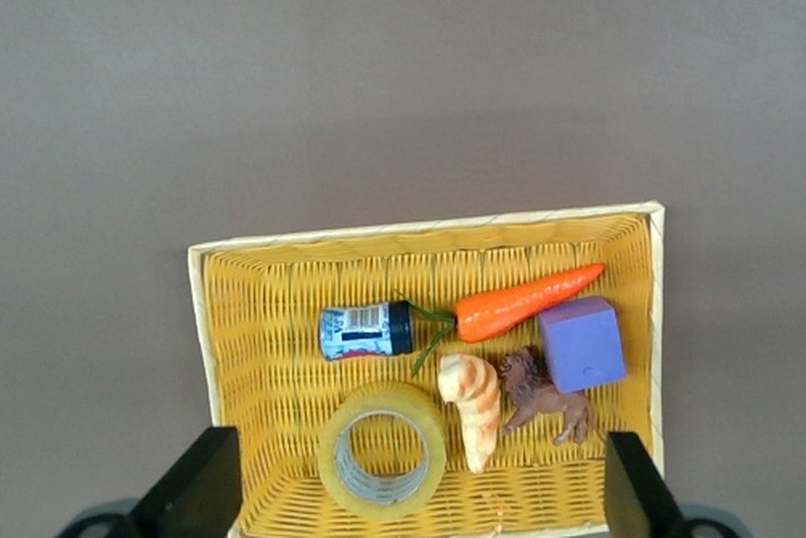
If the image is covered over from the top downward, is the tape hidden before the small bottle near (374, 330)?
no
If the right side of the image is trimmed away right up to the gripper, is the tape removed?
no
If this photo were mirrored left to right, would the part of the yellow basket near (260, 289) end up on the right half?
yes
